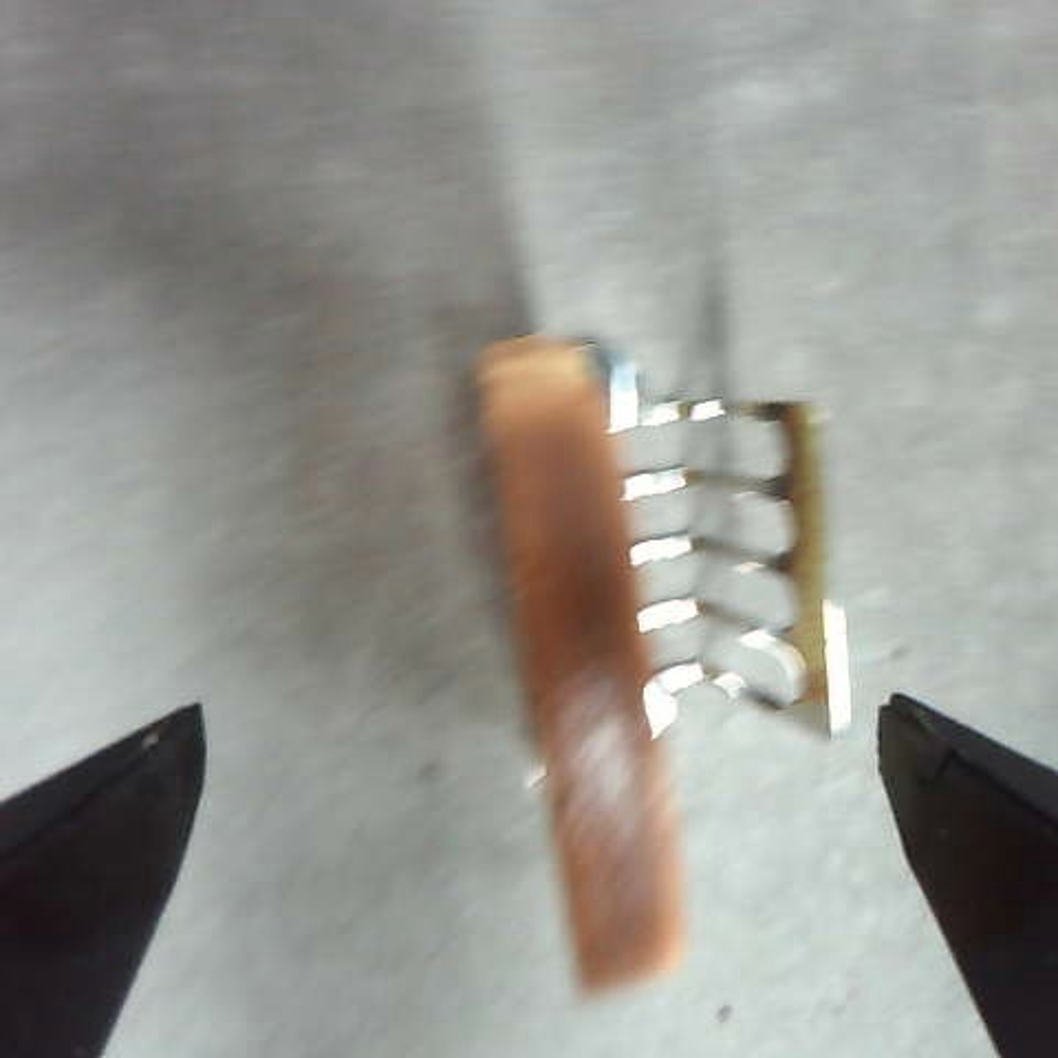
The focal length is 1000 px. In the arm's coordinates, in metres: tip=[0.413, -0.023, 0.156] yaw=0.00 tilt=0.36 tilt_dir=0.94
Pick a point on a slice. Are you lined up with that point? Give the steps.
Slice: pixel (585, 660)
Spot straight below the gripper: (515, 696)
Gap right in the image ~ 0.010 m
Gap up in the image ~ 0.006 m
Image right, in the arm's axes = (cos(yaw), sin(yaw)) = (cos(0.00), sin(0.00)) = (1.000, 0.000)
Image up, in the arm's axes = (-sin(yaw), cos(yaw)) = (0.000, 1.000)
Move = gap right * image right + gap up * image up = 0.010 * (1.000, 0.000) + 0.006 * (0.000, 1.000) = (0.010, 0.006) m
Goal = tip + move = (0.413, -0.023) + (0.010, 0.006) = (0.423, -0.017) m
Distance to move = sqrt(0.010**2 + 0.006**2) = 0.012 m
Lined up (within 0.02 m)? 0.012 < 0.02, so yes
